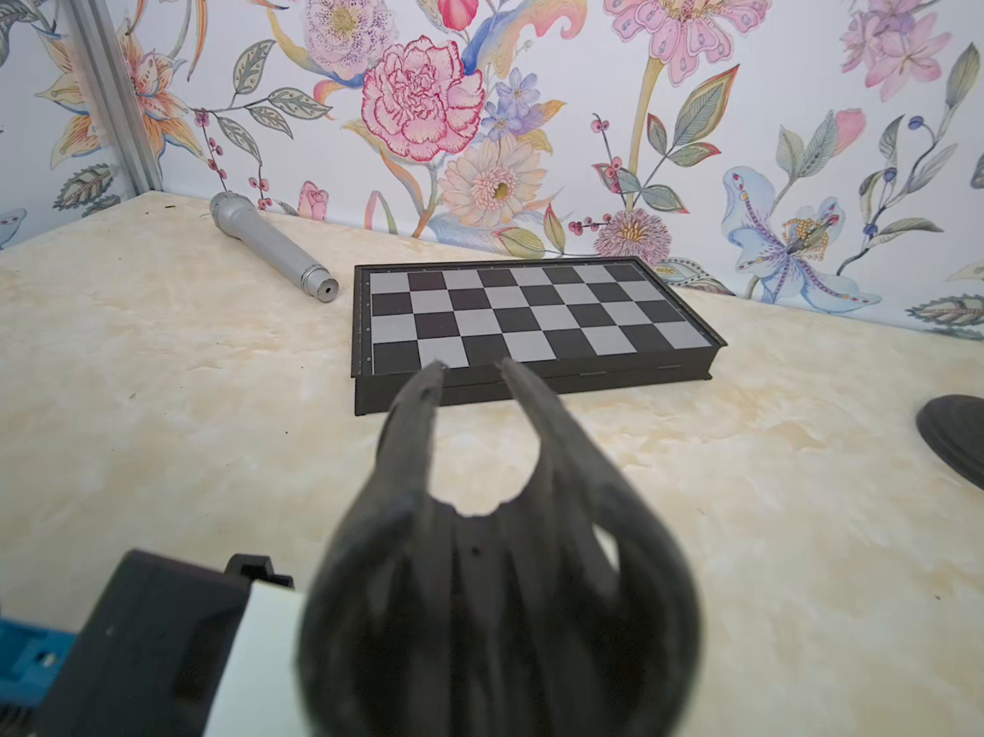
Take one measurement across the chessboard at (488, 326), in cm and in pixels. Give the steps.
Physical span ≈ 32.2 cm
Edge pixels: (352, 341), (688, 306)
Span in pixels = sqrt((688 - 352)^2 + (341 - 306)^2) = 338 px
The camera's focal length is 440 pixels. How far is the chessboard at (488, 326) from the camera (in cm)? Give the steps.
Depth = focal length * physical span / span in pixels = 440 * 32.2 / 338 = 41.9 cm
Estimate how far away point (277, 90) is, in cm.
55.9
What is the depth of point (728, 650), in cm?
24.1
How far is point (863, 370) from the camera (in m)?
0.444
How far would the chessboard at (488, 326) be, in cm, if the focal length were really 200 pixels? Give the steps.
Depth = focal length * physical span / span in pixels = 200 * 32.2 / 338 = 19.1 cm
